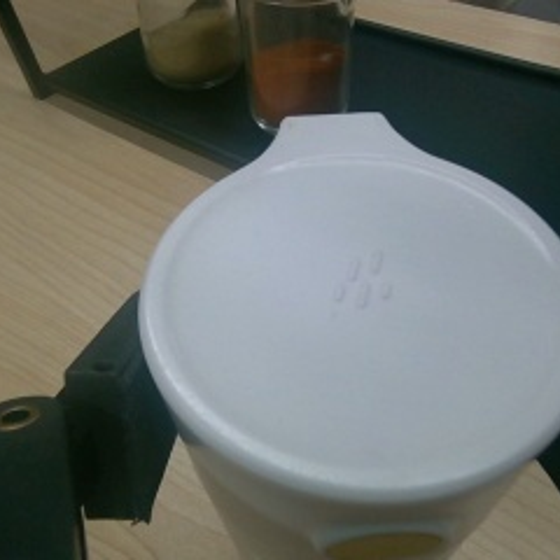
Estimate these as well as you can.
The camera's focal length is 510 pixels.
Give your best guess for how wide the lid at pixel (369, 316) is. 64 mm
